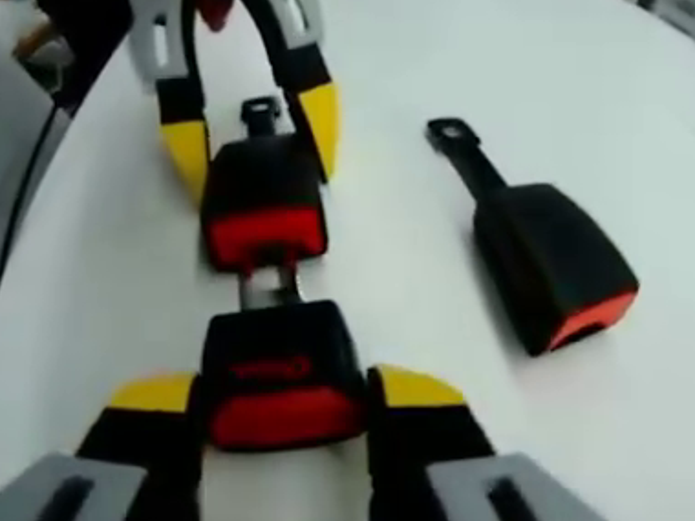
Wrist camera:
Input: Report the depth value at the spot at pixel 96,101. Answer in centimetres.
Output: 27.2 centimeters.
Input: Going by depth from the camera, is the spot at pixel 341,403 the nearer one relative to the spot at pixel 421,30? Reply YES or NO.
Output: YES.
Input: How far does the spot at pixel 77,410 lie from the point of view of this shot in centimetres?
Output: 11.5 centimeters.
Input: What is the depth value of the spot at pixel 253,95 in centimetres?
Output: 25.8 centimeters.
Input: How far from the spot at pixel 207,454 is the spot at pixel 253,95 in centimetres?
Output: 23.9 centimeters.
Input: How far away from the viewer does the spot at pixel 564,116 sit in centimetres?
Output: 24.9 centimeters.
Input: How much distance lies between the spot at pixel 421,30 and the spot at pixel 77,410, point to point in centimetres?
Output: 42.9 centimeters.
